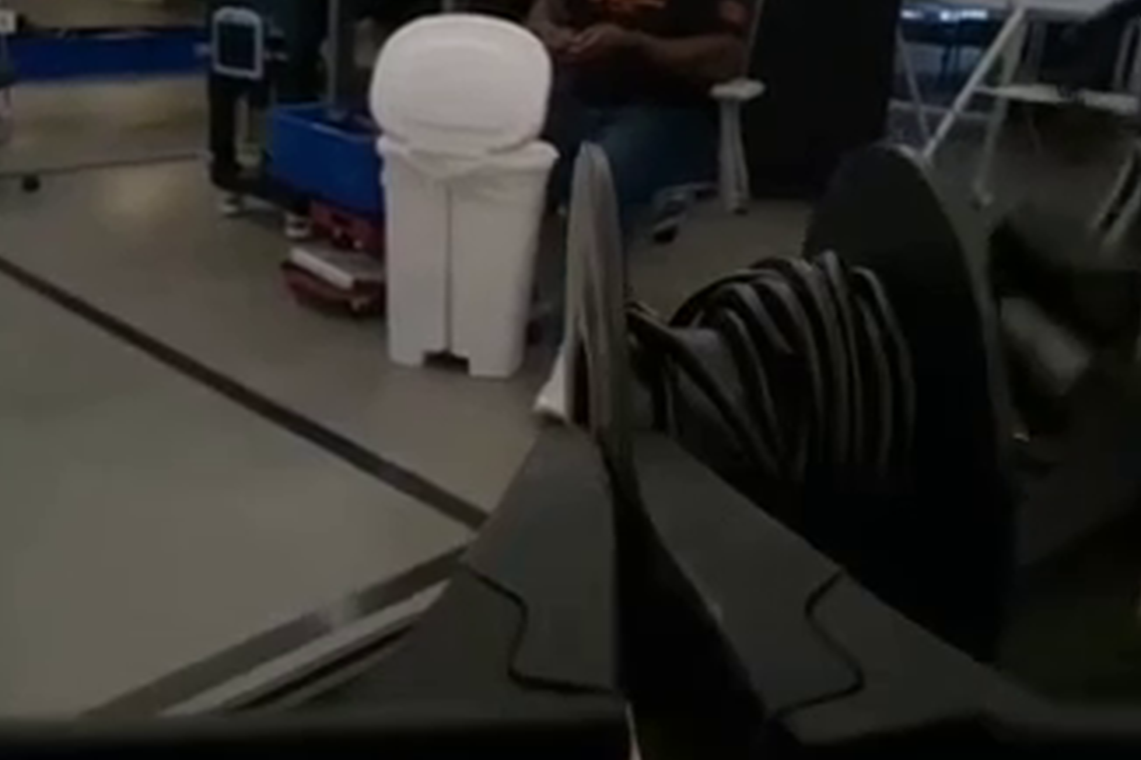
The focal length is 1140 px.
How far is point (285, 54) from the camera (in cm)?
382.9
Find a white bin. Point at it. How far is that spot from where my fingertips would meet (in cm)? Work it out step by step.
Where the fingertips would meet: at (637, 491), depth: about 11.0 cm
White bin: at (460, 197), depth: about 280.9 cm
Ahead = object depth - fingertip depth = 280.9 - 11.0 = 269.9 cm
Right of the fingertips: about -18.8 cm
Down from the fingertips: about -25.4 cm
Straight-line distance = sqrt(ahead^2 + right^2 + down^2) = sqrt(269.9^2 + (-18.8)^2 + (-25.4)^2) = 271.7 cm
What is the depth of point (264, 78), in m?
3.89
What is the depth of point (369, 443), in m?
2.54
